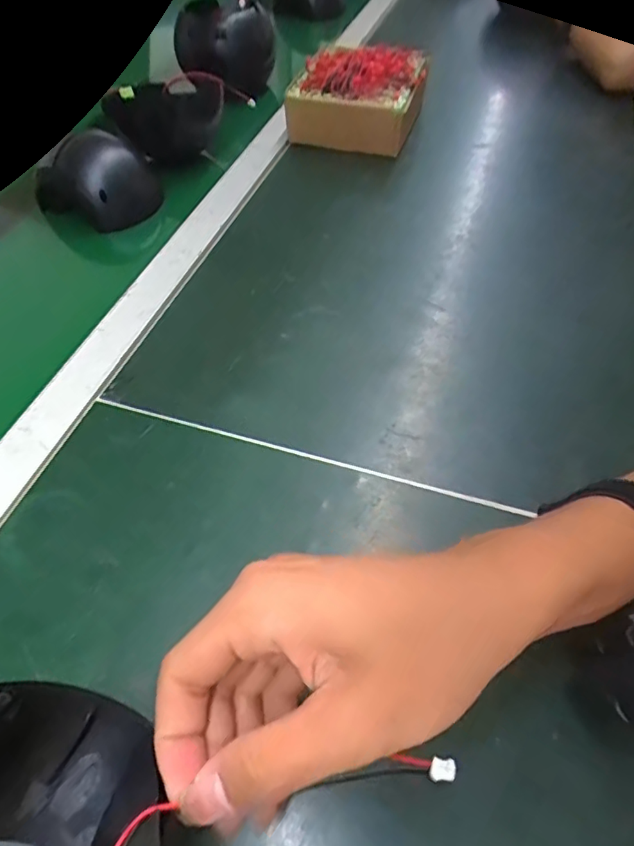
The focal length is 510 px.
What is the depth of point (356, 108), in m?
0.580
